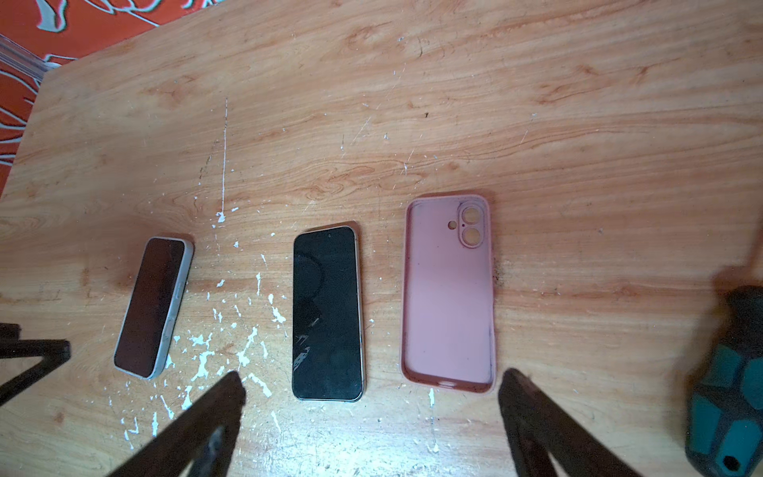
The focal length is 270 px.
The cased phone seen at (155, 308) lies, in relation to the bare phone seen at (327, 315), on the left side of it in the image.
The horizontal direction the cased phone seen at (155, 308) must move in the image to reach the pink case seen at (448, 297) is right.
